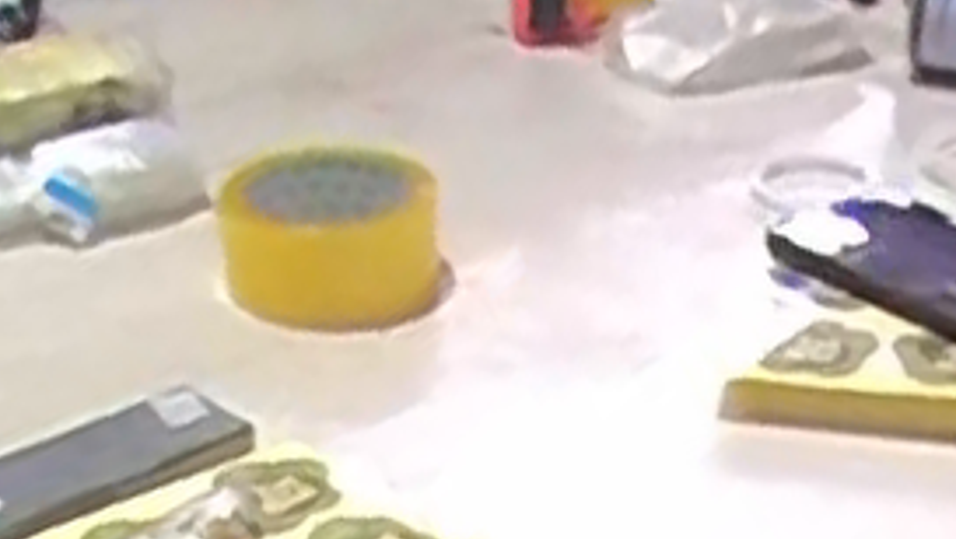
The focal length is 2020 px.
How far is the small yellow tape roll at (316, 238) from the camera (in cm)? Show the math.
Opposite edges: (219, 238), (438, 238)
True span: about 10.3 cm
Apparent span = 438 - 219 = 219 px
Depth = focal length * true span / apparent span = 2020 * 10.3 / 219 = 95.0 cm
